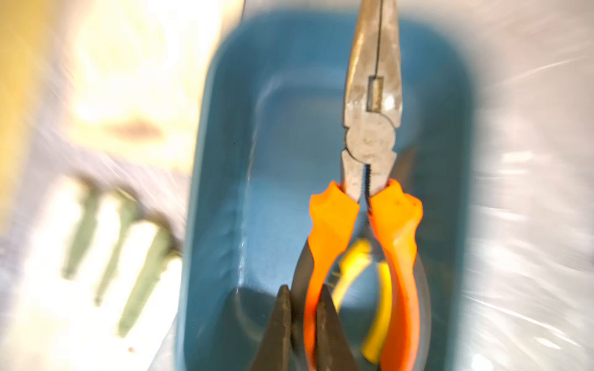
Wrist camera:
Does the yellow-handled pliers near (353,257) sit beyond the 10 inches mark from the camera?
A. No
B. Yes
A
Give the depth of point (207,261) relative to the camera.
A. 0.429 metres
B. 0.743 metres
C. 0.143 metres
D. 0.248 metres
C
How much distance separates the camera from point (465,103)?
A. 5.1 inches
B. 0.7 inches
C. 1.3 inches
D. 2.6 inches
A
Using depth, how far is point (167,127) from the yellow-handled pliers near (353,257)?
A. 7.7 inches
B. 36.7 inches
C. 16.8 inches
A
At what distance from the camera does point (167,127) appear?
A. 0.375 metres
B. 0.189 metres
B
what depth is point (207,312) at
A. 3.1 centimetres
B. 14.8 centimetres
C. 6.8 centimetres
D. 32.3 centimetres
B
